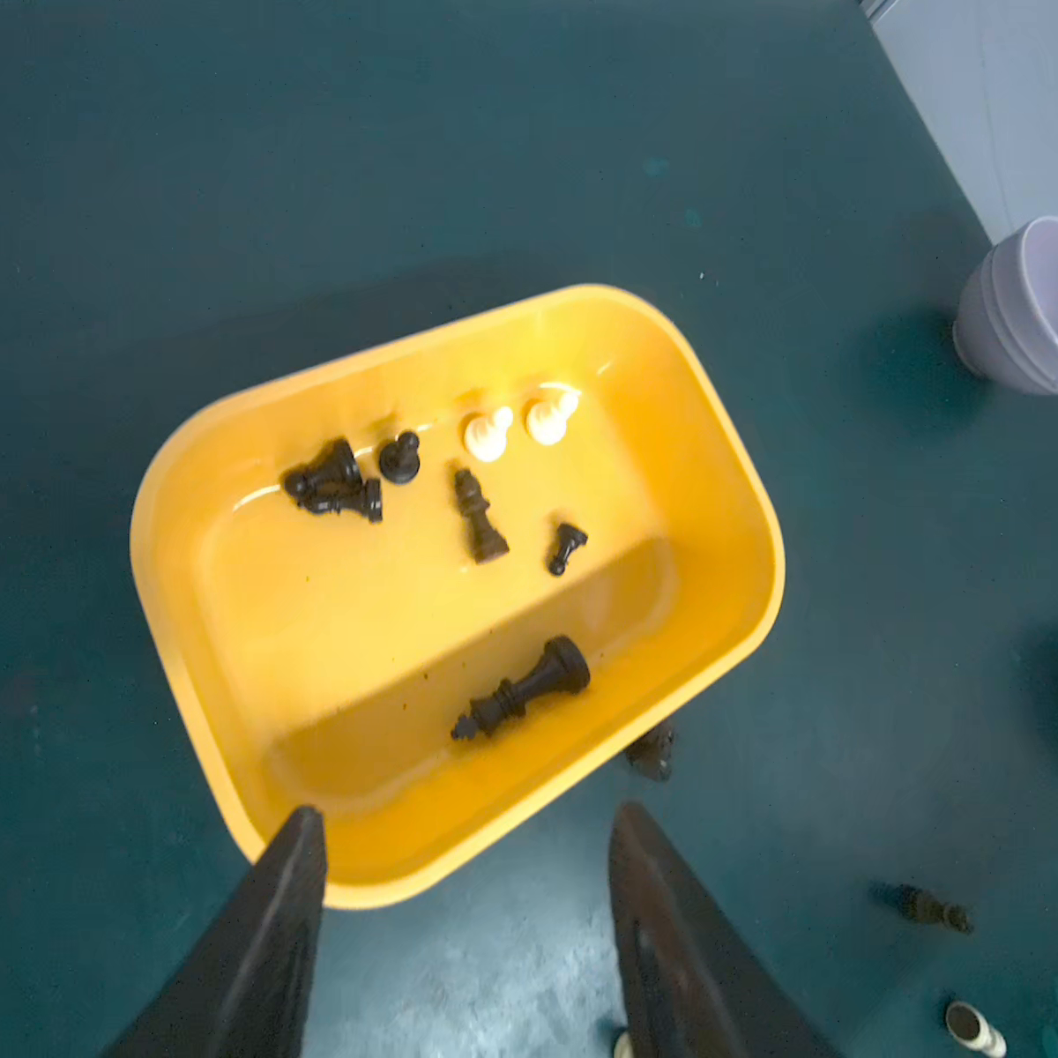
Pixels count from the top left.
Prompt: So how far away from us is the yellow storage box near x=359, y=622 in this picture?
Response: 256 mm

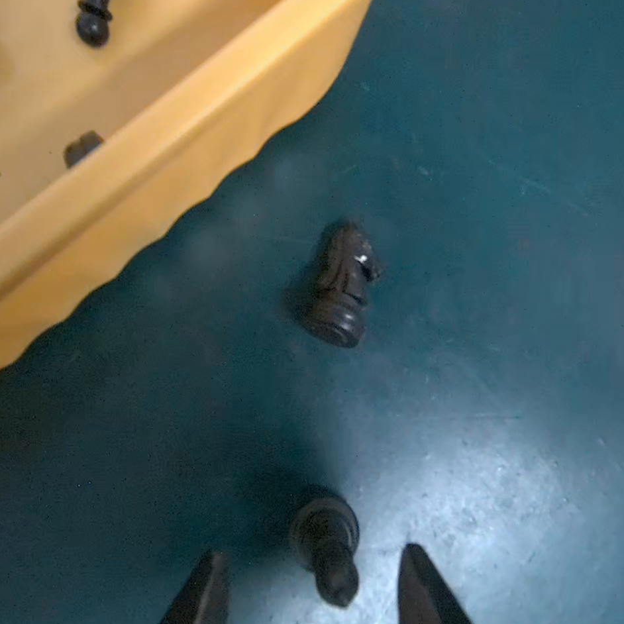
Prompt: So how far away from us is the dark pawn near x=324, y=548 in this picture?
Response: 106 mm

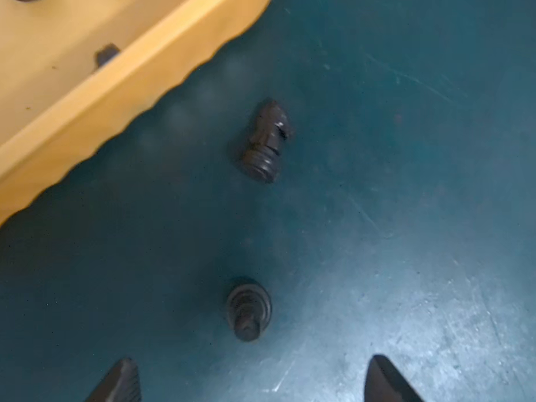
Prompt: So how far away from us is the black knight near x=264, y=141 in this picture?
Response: 152 mm

